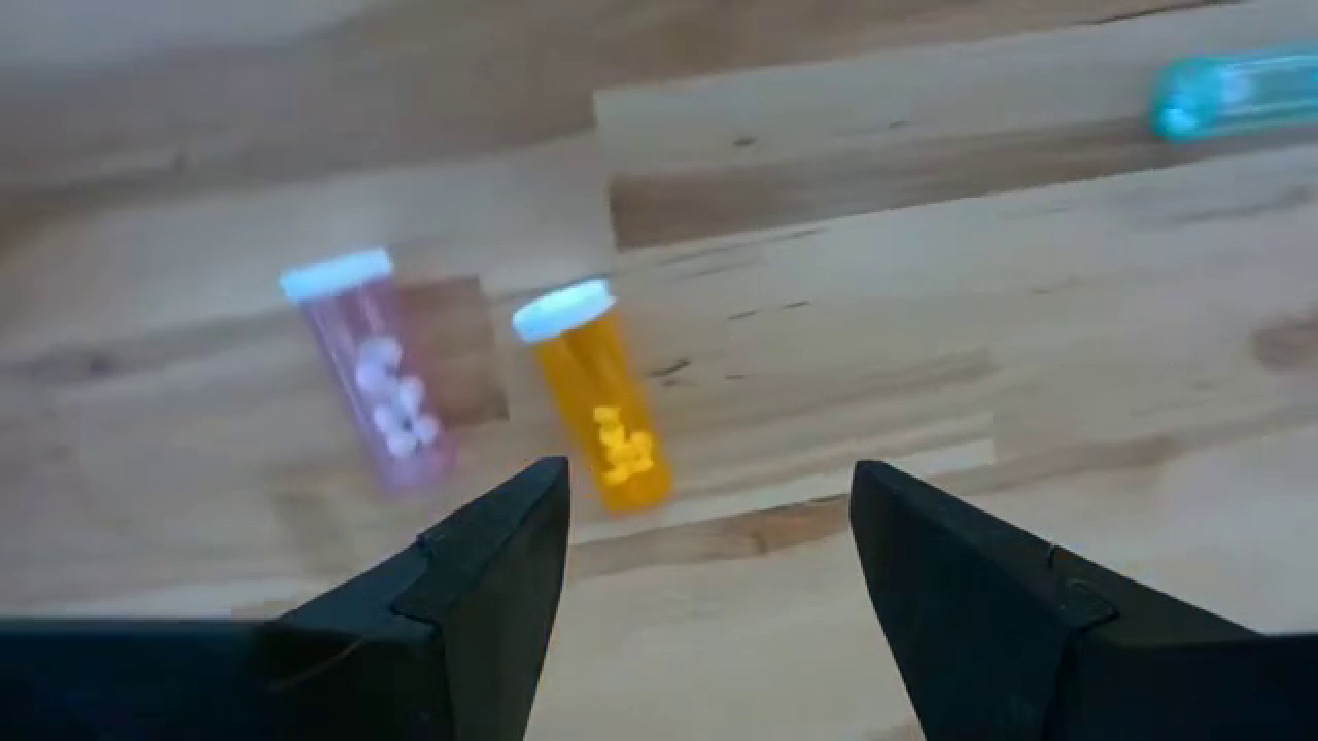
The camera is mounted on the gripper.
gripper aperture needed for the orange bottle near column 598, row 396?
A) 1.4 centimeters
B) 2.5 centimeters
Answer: B
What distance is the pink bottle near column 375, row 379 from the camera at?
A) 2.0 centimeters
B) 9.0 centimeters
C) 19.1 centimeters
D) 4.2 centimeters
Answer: C
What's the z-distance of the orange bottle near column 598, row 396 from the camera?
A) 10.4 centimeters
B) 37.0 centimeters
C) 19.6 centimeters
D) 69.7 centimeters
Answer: C
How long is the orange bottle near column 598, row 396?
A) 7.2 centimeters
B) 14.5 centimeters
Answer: A
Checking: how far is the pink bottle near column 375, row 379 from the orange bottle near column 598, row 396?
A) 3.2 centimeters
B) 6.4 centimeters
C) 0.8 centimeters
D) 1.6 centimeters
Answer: B
